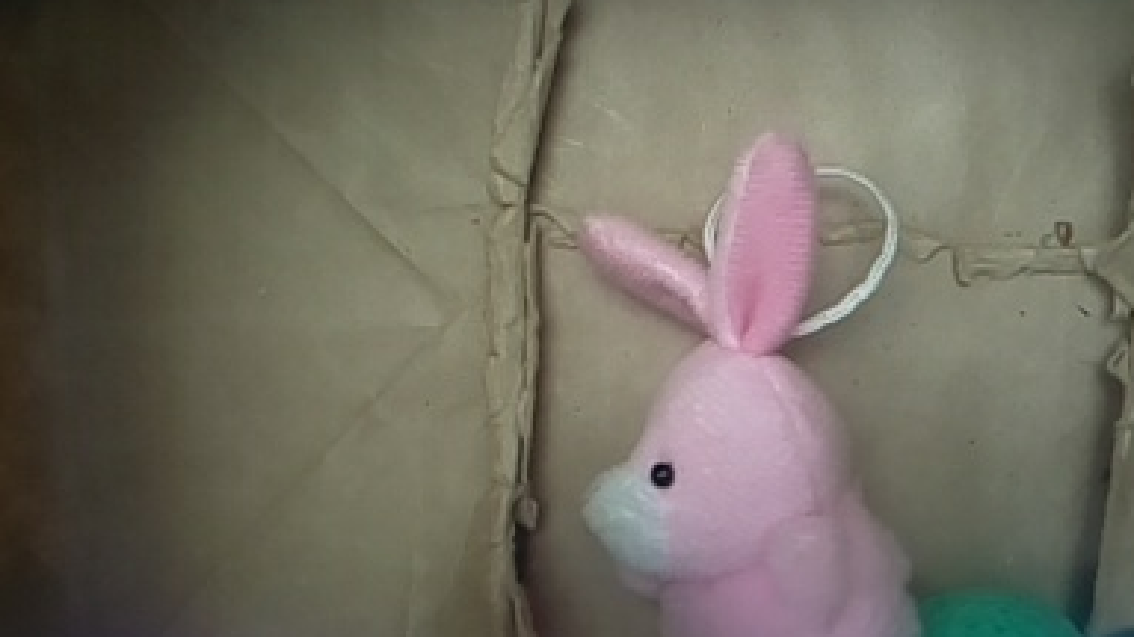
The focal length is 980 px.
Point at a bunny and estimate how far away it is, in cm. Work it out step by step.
Pixel: (735, 519)
Opposite edges: (603, 544), (854, 485)
Apparent size = sqrt((854 - 603)^2 + (544 - 485)^2) = 258 px
Actual size: about 3.8 cm
Depth = focal length * actual size / apparent size = 980 * 3.8 / 258 = 14.4 cm
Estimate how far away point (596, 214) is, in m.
0.167
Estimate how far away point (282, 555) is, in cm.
17.3
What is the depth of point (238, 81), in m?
0.166
